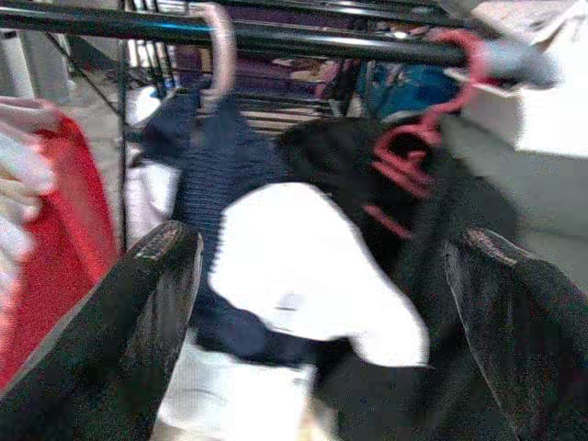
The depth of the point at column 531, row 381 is 69 millimetres.
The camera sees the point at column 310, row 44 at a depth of 249 millimetres.
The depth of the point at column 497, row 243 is 86 millimetres.
